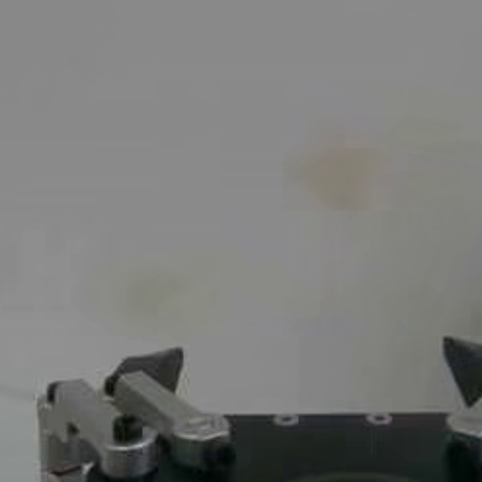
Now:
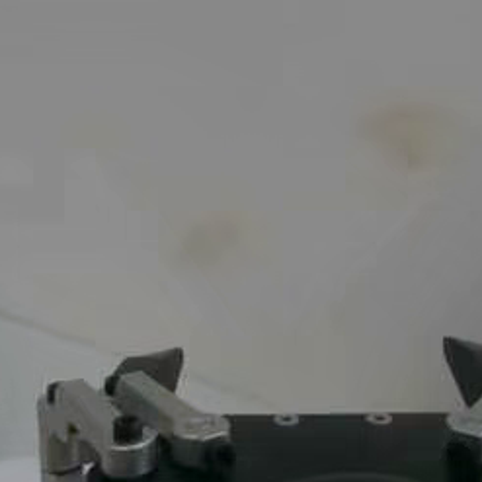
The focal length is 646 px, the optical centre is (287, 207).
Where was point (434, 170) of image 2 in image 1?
[365, 210]
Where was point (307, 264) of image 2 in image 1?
[246, 308]
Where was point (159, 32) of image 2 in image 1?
[88, 94]
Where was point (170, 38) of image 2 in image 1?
[99, 99]
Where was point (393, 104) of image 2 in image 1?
[320, 149]
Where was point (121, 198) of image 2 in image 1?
[61, 255]
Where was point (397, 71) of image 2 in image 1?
[322, 117]
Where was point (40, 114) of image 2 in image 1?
out of view
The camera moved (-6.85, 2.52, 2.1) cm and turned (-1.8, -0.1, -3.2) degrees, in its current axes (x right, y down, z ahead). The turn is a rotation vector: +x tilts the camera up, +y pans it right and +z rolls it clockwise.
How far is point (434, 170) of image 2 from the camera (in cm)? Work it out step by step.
In image 1: (365, 210)
Lens distortion: small
Corrected for the turn = (365, 210) rotated by (1.8, 0.1, 3.2) degrees = (366, 194)
Parallax in x = 366 - 434 = -68 px
Pixels from centre = 366 - 287 = 79 px
Depth = (focal length × move right - pixels from centre × move ahead) / parallax = (646 × (-6.85) - 79 × 2.1) / (-68) = (-4425.1 - 165.9) / (-68) = -4591 / (-68) = 67.5 cm
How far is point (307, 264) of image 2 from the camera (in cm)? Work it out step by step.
In image 1: (246, 308)
Lens distortion: small
Corrected for the turn = (246, 308) rotated by (1.8, 0.1, 3.2) degrees = (242, 285)
Parallax in x = 242 - 307 = -65 px
Pixels from centre = 242 - 287 = -45 px
Depth = (focal length × move right - pixels from centre × move ahead) / parallax = (646 × (-6.85) - (-45) × 2.1) / (-65) = (-4425.1 - (-94.5)) / (-65) = -4330.6 / (-65) = 66.6 cm
